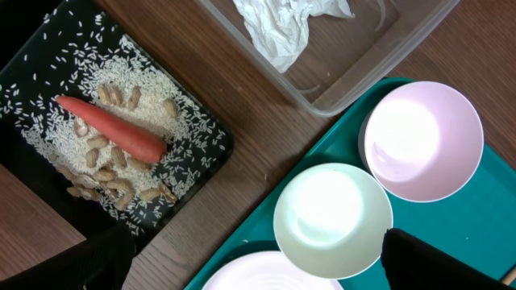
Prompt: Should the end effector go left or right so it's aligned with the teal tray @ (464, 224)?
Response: right

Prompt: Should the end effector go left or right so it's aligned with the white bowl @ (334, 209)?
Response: right

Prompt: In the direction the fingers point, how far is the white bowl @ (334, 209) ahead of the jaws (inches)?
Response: 6

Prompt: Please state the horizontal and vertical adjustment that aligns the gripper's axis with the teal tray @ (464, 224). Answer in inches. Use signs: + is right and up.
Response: [10, -6]

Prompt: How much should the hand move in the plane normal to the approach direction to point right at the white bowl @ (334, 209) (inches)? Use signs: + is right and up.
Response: [3, -5]

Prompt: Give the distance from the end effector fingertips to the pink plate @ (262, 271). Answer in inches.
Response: 9

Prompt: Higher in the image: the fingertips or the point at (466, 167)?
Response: the point at (466, 167)

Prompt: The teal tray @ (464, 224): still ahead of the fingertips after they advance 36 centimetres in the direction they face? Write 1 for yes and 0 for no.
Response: 0

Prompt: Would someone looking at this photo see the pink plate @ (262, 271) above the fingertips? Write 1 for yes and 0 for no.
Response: 0

